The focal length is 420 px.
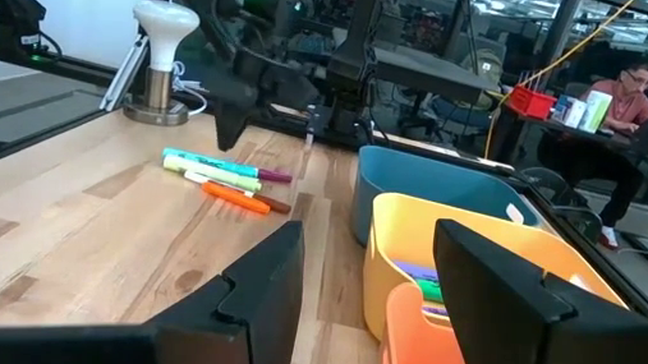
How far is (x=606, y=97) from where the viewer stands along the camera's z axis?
199.8cm

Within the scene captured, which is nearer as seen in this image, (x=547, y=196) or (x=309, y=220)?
(x=309, y=220)

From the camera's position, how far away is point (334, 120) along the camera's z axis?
76.5cm

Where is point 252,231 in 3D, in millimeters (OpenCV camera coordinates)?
(-74, 51, 435)

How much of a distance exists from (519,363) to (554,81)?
365.3 cm

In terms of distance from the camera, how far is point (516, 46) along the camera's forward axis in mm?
3182

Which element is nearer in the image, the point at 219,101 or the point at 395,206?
the point at 395,206

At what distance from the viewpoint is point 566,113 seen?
6.842 ft

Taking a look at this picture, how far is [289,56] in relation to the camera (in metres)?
0.540

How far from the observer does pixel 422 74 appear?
1.046 m

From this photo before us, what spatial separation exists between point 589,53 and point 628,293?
342.1 centimetres

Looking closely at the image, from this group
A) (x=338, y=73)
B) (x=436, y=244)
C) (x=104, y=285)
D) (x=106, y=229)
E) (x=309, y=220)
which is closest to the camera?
(x=436, y=244)

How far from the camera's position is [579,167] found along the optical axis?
248.5cm

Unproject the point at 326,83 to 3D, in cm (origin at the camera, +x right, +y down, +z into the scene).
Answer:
(0.4, -17.4, 72.7)

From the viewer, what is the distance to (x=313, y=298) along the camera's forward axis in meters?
0.364

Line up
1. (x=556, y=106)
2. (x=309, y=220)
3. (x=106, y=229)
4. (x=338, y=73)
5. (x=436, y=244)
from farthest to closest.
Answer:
(x=556, y=106), (x=338, y=73), (x=309, y=220), (x=106, y=229), (x=436, y=244)

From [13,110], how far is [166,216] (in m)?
2.664

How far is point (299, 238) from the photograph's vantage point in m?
0.096

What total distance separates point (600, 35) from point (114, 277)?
386.5cm

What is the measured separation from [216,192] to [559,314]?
44.9 cm

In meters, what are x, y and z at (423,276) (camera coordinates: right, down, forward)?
(0.099, 0.094, 0.414)

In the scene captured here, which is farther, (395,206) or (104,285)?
(395,206)

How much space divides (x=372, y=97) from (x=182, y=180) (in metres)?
0.385
